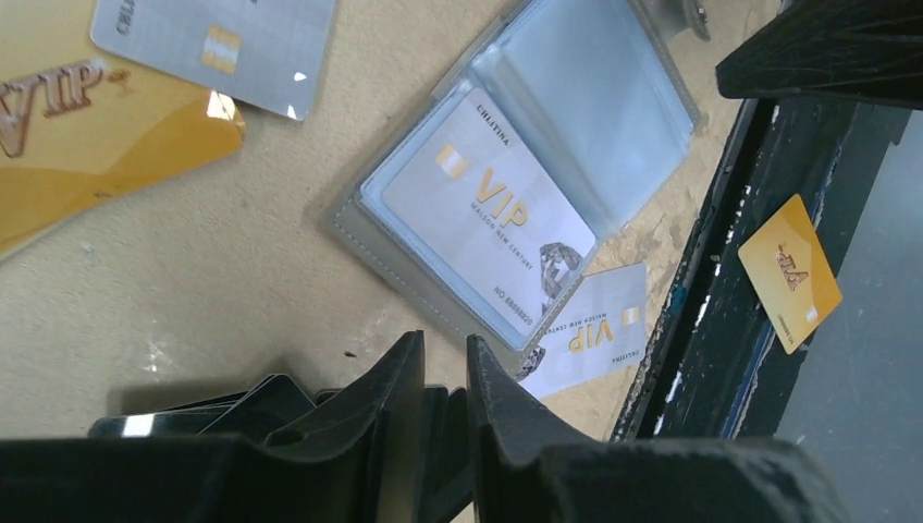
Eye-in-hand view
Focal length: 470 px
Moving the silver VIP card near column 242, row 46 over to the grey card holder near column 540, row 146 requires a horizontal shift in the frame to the right.
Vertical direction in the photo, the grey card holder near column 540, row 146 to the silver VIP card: up.
